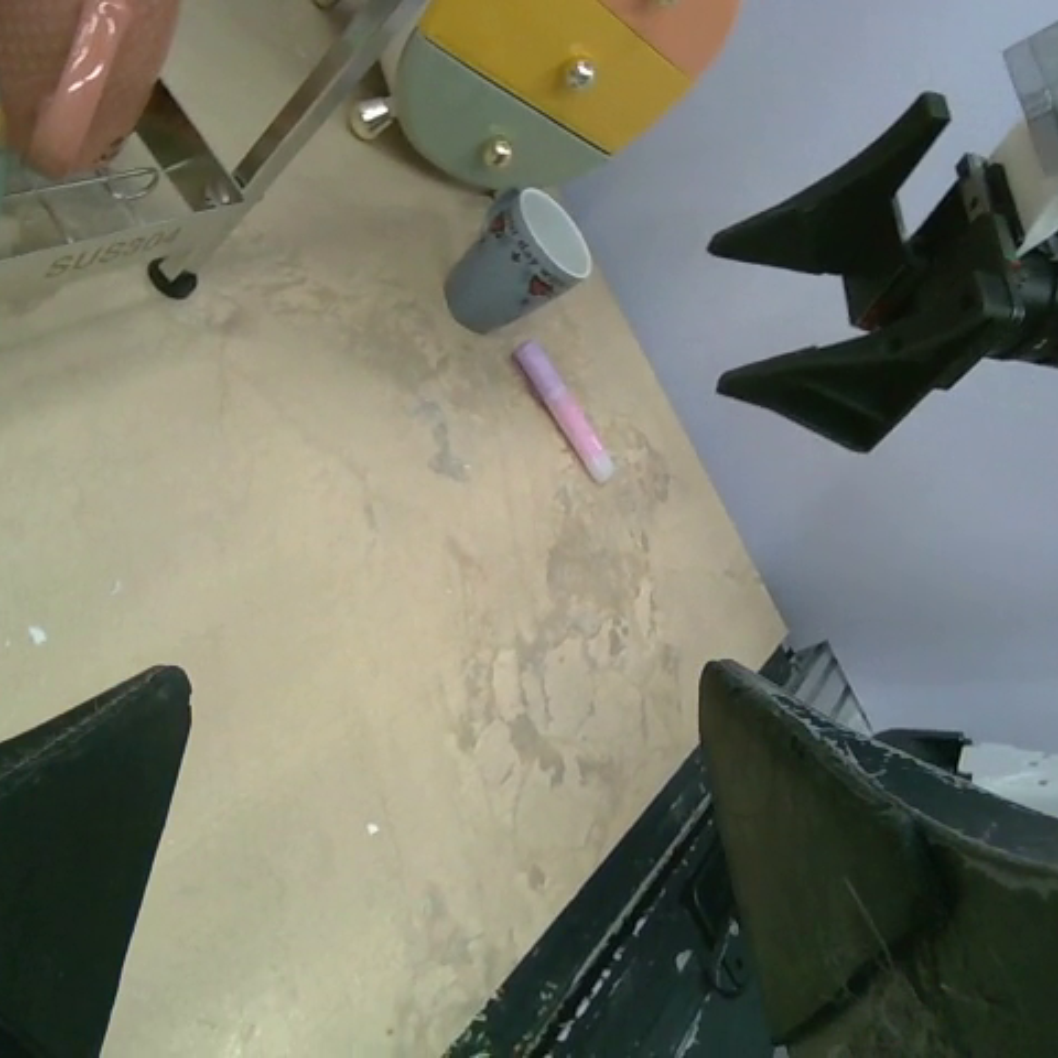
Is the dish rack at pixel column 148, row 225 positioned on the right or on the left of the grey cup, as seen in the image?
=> left
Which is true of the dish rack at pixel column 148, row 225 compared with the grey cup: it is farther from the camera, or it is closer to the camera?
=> closer
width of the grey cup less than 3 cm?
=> no
